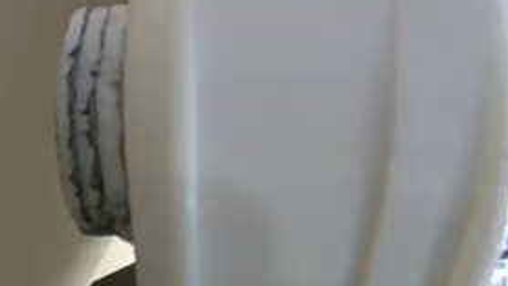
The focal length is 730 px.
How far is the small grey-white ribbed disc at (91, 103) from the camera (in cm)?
6.4
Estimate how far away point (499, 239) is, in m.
0.05
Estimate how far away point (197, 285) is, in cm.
5.4
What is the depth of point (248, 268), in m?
0.05
